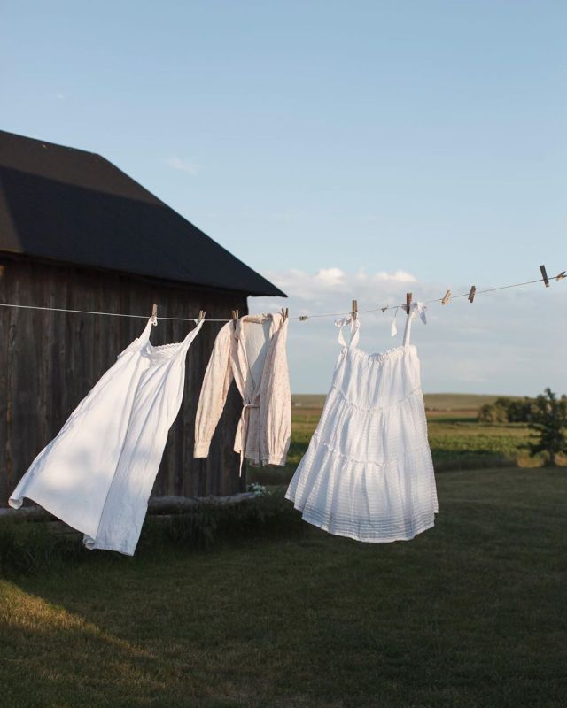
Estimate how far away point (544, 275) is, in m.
6.766
